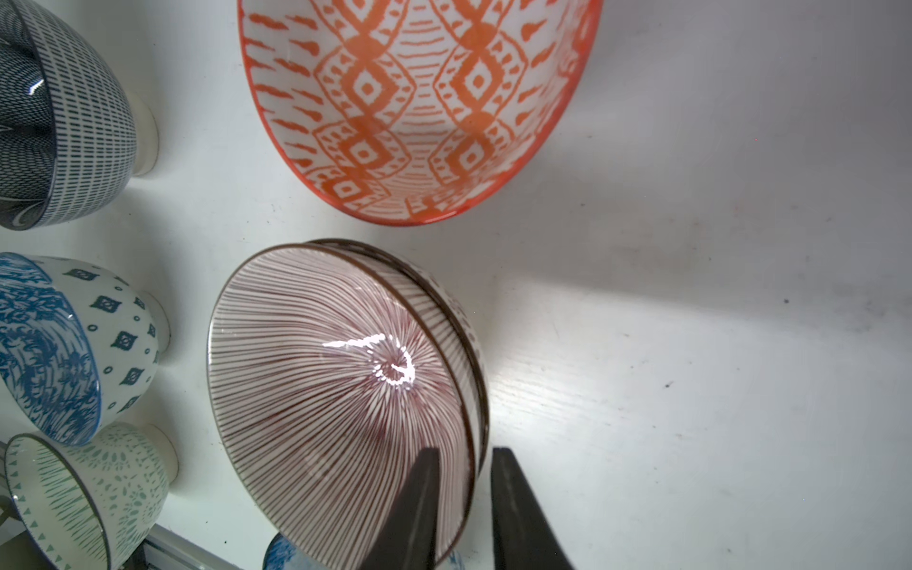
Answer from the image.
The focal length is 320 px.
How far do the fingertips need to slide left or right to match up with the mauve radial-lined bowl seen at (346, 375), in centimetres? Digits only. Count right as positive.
-5.3

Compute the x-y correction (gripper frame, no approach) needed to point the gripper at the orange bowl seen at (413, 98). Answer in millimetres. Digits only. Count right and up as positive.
-21, 93

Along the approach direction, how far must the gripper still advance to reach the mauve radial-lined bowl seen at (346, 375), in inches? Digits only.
2.1

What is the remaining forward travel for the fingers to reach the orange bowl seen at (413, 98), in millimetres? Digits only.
98

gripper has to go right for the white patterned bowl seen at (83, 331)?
no

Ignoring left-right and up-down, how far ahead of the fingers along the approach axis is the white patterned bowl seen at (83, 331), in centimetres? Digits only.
8.1

